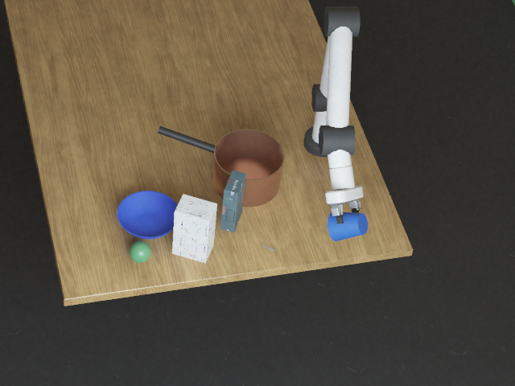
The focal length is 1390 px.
### What's the depth to the bowl?
[A] 3.88 m
[B] 1.93 m
[C] 0.96 m
[A]

### Does the ball measure less than 0.1 m from side to side?
[A] No
[B] Yes
[B]

### I'd like to know the distance between the bowl near (147, 214) and the pot near (244, 158).
[A] 0.19 m
[B] 0.36 m
[B]

### Tell me how wide the bowl is.
[A] 0.07 m
[B] 0.16 m
[B]

### Give me the depth of the pot.
[A] 0.97 m
[B] 2.52 m
[C] 1.56 m
[D] 4.06 m
[D]

### What's the camera's distance to the cup?
[A] 0.48 m
[B] 0.95 m
[C] 1.87 m
[D] 3.66 m
[D]

